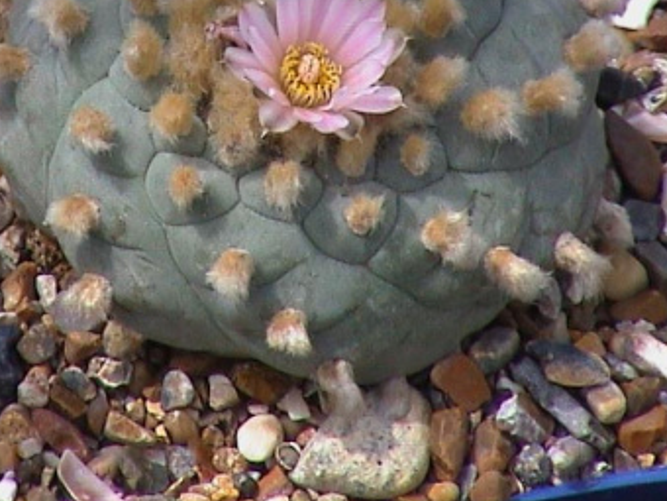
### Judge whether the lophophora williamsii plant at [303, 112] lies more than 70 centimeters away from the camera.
no

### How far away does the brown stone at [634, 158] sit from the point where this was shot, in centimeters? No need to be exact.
34 centimeters

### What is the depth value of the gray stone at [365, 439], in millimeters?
304 millimeters

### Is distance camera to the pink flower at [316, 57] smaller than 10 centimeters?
no

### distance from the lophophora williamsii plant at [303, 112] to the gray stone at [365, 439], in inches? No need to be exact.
2 inches

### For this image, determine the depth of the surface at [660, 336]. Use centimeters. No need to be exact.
32 centimeters

